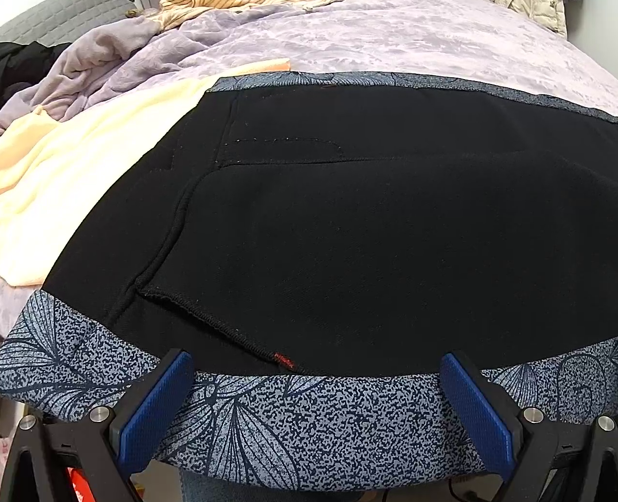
Where in the image can you see a lilac blanket? <111, 62>
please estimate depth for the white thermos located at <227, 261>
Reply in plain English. The camera can't see the white thermos from here.
